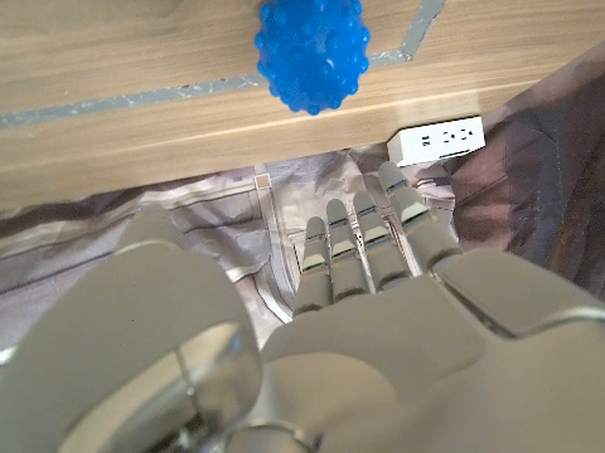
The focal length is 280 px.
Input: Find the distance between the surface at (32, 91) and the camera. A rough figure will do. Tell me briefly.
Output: About 9 inches.
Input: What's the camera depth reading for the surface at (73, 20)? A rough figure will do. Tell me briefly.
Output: Approximately 6 inches.
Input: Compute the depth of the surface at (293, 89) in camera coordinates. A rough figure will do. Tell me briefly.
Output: 6 inches or so.
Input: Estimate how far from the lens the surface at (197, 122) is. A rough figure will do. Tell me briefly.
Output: About 12 inches.
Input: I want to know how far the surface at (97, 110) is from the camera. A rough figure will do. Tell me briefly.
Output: 10 inches or so.
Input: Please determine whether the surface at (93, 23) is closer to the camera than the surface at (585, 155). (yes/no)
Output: Yes
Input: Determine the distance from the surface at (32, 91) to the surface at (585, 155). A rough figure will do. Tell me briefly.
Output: Somewhere around 29 inches.
